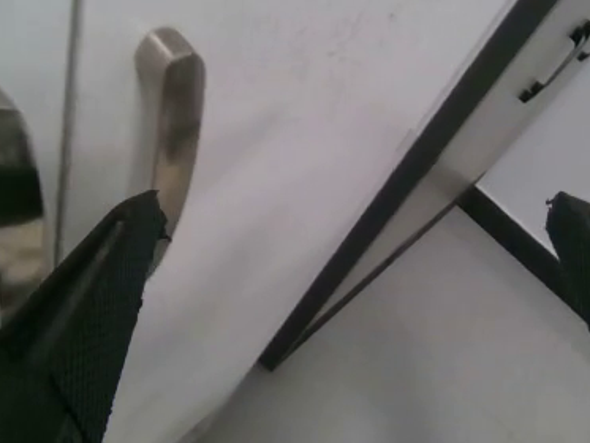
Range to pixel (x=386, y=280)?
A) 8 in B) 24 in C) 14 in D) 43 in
D)
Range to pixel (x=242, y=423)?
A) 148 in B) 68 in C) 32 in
C)
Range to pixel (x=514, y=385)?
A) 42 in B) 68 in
A)
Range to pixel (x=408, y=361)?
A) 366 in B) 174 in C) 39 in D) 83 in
C)
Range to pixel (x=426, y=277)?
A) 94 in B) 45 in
B)
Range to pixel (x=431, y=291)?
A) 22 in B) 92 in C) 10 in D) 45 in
D)
